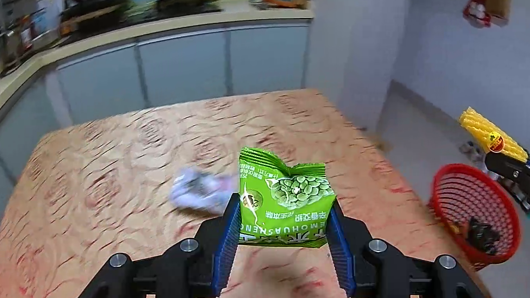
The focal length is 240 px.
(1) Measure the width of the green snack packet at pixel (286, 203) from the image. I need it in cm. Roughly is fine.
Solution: 4 cm.
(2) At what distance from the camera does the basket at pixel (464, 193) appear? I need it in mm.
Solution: 370 mm.
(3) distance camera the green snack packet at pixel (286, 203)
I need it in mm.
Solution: 111 mm.
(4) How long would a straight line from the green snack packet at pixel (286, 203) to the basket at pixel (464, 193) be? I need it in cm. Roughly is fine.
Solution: 45 cm.
